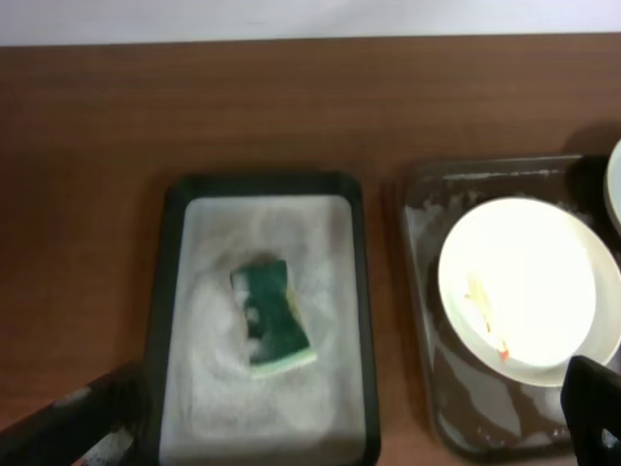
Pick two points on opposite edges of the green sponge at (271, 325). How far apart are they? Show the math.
Real span ≈ 9.6 cm
Edge pixels: (252, 264), (285, 369)
Apparent span = √((285 − 252)² + (369 − 264)²) = 110 px
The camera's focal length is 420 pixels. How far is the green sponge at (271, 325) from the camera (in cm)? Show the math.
Depth = focal length × real span ÷ apparent span = 420 × 9.6 ÷ 110 = 36.7 cm
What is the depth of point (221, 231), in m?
0.425
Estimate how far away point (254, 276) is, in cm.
37.4
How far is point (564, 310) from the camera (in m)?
0.418
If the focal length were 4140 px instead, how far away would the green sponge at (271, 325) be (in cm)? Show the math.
Depth = focal length × real span ÷ apparent span = 4140 × 9.6 ÷ 110 = 361.3 cm
